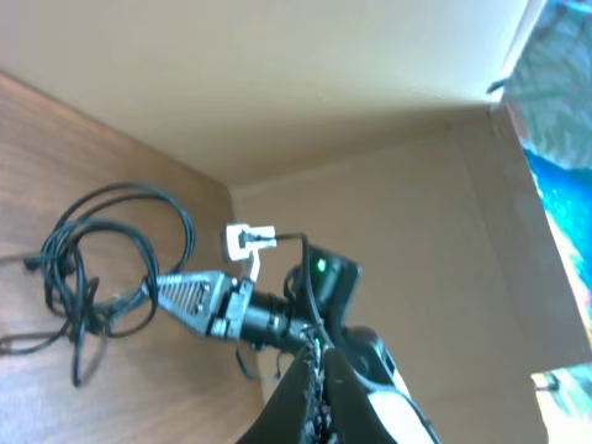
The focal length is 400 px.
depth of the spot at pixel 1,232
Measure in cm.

50.4 cm.

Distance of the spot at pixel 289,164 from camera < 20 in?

No.

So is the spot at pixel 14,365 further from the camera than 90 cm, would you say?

No.

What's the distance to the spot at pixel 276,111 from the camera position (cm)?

79.6 cm.

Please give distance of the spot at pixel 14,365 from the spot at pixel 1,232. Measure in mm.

157 mm.

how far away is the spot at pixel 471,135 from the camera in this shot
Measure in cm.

99.0 cm.

